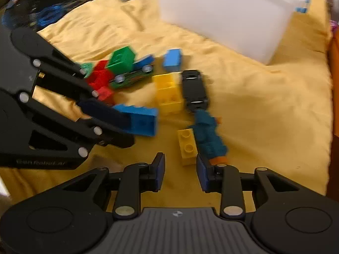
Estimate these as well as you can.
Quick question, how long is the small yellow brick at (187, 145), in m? 0.036 m end to end.
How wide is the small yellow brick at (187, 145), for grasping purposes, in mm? Approximately 16 mm.
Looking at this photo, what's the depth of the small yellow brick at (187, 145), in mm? 174 mm, roughly.
